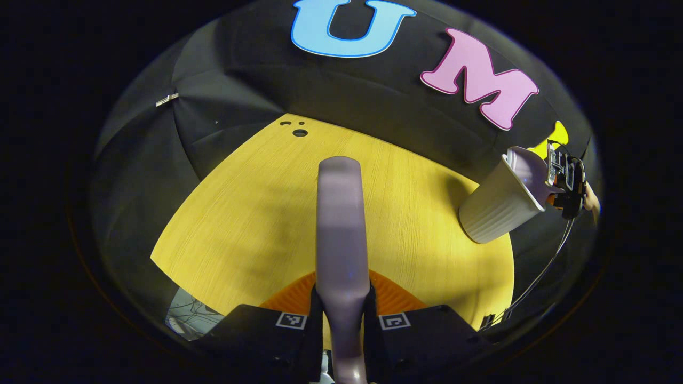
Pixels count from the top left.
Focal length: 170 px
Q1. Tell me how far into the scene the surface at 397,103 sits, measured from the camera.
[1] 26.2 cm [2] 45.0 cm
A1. 2

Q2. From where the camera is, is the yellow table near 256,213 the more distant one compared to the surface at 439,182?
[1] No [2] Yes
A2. 1

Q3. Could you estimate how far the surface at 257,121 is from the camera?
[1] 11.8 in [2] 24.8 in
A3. 2

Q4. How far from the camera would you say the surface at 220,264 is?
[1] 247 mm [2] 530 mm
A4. 1

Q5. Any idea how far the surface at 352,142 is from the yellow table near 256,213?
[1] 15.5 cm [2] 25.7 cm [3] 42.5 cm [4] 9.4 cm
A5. 3

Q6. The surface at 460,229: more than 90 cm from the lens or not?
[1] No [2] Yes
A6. 1

